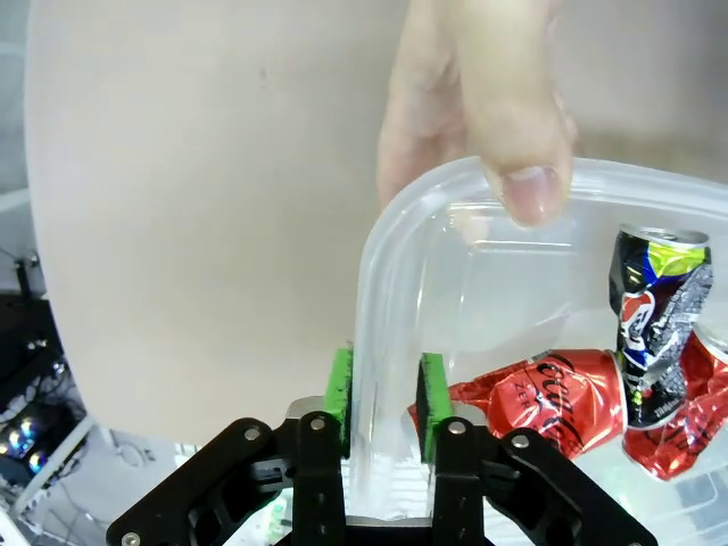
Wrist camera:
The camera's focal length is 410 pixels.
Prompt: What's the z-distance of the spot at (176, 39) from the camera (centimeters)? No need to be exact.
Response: I'd say 32 cm.

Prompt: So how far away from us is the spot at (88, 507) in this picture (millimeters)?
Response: The depth is 1953 mm.

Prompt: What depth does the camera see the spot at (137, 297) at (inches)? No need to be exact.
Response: It's 16 in away.

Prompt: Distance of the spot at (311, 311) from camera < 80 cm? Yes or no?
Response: Yes.

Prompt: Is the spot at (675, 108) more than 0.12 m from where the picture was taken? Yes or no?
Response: Yes.

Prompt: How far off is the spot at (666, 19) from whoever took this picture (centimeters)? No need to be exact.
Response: It's roughly 27 cm from the lens.

